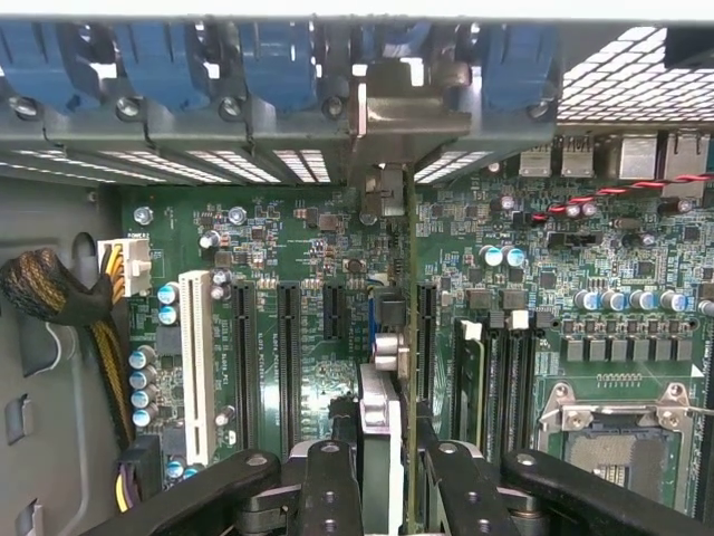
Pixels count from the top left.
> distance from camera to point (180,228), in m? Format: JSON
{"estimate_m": 0.196}
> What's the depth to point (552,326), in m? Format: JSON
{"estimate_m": 0.205}
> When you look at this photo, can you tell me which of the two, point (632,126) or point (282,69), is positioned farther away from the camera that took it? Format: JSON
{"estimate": "point (632,126)"}
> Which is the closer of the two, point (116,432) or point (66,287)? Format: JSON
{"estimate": "point (66,287)"}
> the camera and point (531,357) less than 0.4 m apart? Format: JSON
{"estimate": true}
